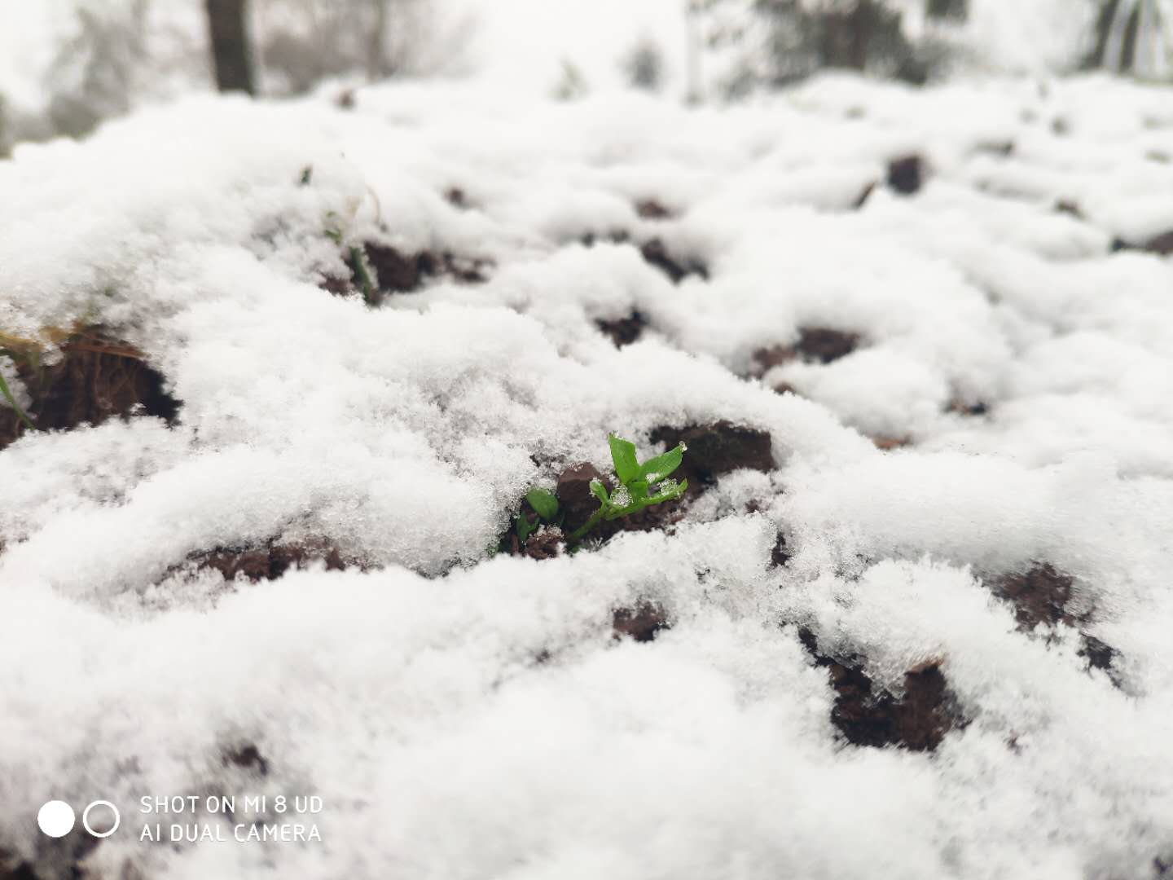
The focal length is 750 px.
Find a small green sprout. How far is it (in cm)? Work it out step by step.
Location: (634, 484)
Opposite edges: (569, 539), (684, 448)
Span in the image = sqrt((684 - 569)^2 + (539 - 448)^2) = 147 px
Real span: about 4.0 cm
Depth = focal length * real span / span in the image = 750 * 4.0 / 147 = 20.4 cm
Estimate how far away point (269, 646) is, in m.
0.162
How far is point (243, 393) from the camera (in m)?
0.212
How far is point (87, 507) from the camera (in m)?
0.192
